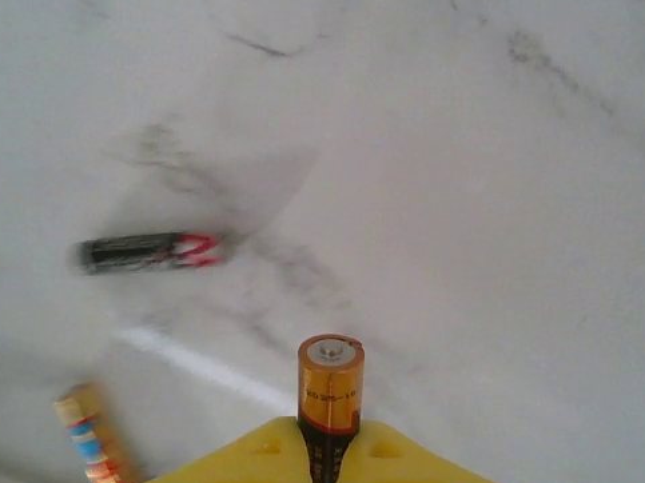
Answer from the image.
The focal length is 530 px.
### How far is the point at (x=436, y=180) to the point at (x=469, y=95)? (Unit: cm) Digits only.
2.2

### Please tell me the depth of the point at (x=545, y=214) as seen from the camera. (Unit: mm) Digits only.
131

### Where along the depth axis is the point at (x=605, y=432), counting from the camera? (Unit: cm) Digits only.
13.8

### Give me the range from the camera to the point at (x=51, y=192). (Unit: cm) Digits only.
14.9

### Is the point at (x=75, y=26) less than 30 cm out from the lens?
Yep

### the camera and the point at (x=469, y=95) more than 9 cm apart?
Yep

